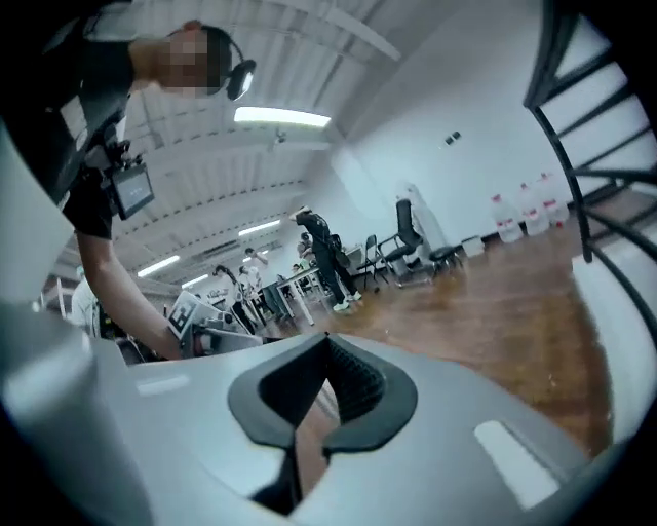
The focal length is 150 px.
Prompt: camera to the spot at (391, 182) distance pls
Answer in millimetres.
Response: 2077 millimetres.

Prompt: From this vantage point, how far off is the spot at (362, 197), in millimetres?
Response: 2469 millimetres.

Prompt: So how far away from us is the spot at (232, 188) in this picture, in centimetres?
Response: 267.6 centimetres.

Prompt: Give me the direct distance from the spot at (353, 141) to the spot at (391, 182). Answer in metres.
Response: 0.969 metres.

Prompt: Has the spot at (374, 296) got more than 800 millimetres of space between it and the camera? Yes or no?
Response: Yes.

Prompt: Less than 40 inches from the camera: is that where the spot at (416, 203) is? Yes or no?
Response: No.

